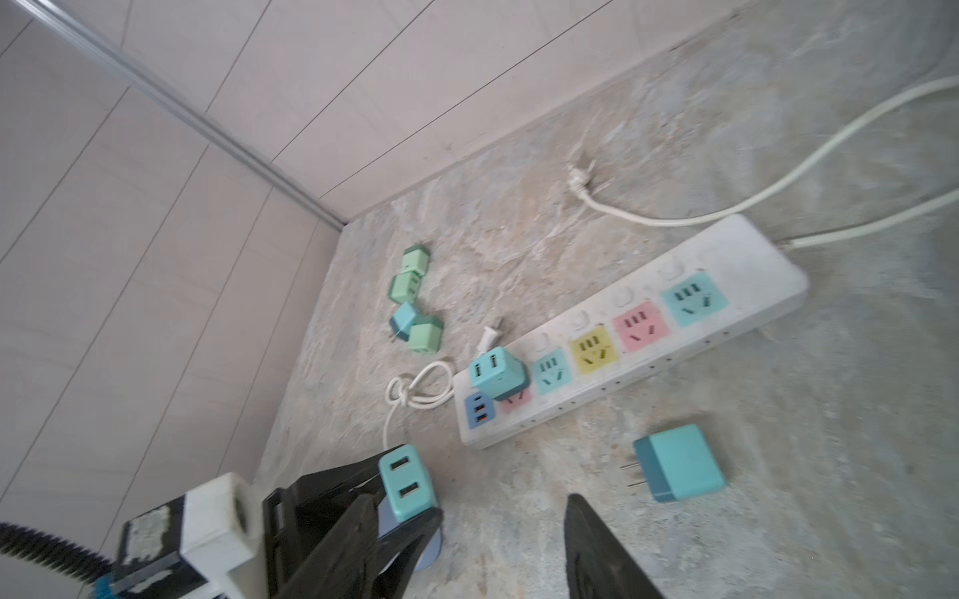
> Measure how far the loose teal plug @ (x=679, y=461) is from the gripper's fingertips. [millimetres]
About 211mm
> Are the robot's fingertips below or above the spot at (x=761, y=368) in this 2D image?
Below
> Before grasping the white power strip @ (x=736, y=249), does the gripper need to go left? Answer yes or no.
No
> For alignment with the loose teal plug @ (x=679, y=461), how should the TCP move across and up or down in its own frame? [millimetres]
149mm right and 102mm down
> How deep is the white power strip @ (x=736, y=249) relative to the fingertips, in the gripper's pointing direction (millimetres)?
About 195mm
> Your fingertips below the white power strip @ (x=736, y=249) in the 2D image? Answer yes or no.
Yes
